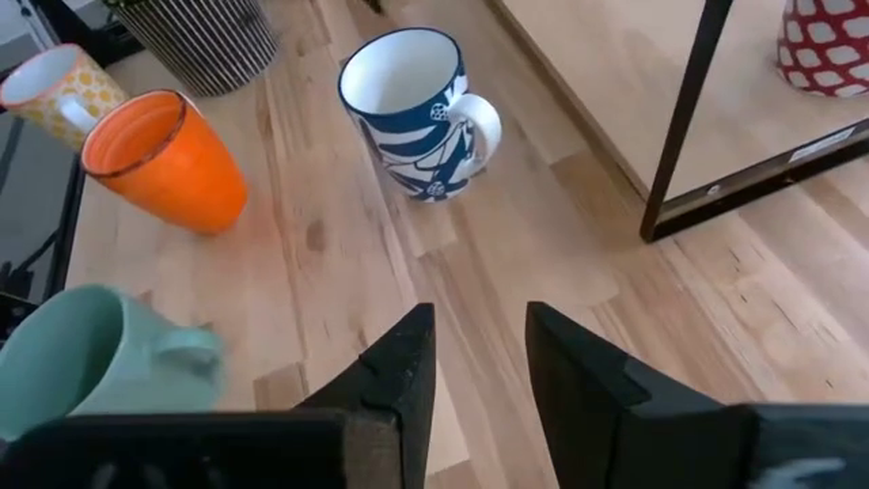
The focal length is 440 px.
- Cutting a strip off one side of this photo to lose the patterned mug seen at 417,114 but keep the pale green handled mug seen at 98,359, which side should I cut, left or right?
- right
- Counting objects from the left edge of the photo, would the pale green handled mug seen at 98,359 be counted before the patterned mug seen at 417,114?
- yes
